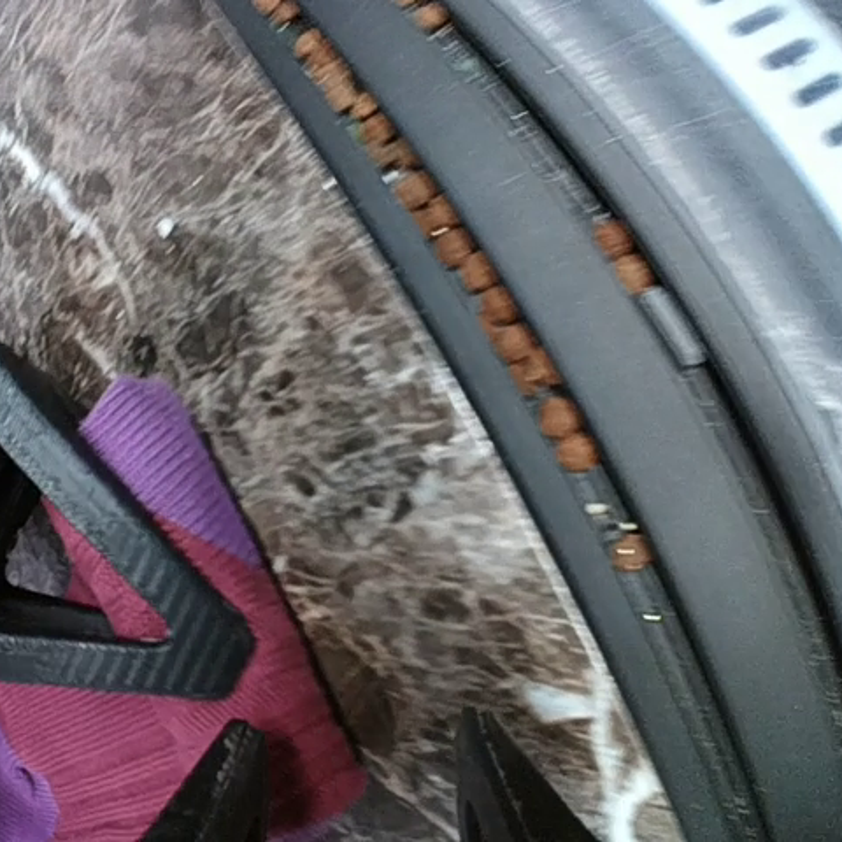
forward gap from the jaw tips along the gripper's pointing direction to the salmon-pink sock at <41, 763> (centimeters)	2.1
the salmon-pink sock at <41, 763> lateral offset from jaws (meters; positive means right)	-0.088
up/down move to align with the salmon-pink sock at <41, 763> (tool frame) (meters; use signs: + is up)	-0.054
